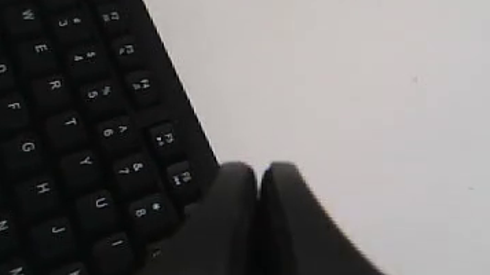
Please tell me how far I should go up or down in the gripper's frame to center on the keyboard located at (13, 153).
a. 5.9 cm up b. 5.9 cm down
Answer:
b
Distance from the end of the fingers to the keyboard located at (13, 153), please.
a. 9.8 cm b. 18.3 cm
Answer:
b
